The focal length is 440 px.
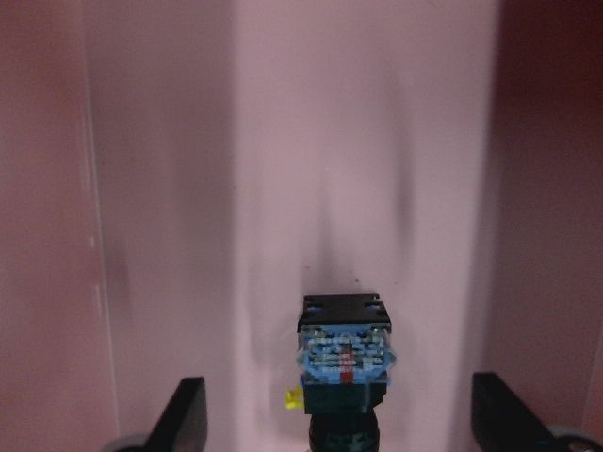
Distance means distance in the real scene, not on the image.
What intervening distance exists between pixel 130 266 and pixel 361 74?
0.397 feet

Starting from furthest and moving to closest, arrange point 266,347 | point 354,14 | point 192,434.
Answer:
point 266,347, point 354,14, point 192,434

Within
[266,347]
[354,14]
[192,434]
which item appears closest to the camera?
[192,434]

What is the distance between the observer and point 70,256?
0.164 meters

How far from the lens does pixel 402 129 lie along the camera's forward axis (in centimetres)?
17.1

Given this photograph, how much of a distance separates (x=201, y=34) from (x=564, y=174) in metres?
0.152

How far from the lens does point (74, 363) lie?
0.557 feet

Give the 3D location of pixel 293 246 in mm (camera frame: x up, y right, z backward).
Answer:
(-8, -4, -182)

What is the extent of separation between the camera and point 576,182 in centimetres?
17.5

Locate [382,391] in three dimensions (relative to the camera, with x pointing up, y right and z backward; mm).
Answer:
(-64, 31, -171)

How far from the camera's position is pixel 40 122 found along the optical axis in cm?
14.5

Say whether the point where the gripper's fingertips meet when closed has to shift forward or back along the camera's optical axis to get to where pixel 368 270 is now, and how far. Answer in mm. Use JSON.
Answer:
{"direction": "forward", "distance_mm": 24}

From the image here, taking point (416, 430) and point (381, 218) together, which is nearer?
point (381, 218)

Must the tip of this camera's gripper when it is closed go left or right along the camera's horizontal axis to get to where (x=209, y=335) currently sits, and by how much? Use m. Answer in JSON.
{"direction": "left", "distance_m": 0.053}

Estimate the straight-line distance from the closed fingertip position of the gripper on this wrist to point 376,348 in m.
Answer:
0.020

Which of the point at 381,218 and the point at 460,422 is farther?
the point at 460,422

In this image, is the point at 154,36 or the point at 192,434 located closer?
the point at 192,434

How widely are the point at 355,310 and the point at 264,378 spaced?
5.8cm

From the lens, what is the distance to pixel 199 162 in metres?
0.173

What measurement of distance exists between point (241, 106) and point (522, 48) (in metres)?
0.108

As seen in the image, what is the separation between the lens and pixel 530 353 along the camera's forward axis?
19.3 cm

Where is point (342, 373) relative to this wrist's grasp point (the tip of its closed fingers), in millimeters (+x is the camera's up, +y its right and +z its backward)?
(3, 3, -4)

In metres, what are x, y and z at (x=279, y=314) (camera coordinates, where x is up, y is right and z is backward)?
(-0.038, -0.010, -0.190)

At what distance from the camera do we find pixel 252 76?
0.166m

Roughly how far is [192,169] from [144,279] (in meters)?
0.051

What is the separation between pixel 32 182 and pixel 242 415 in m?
0.132

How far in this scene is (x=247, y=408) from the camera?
0.656ft
